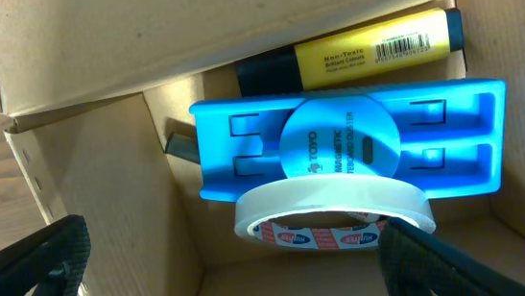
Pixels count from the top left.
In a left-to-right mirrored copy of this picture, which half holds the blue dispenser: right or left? left
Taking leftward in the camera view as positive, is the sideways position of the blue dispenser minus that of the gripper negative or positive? negative
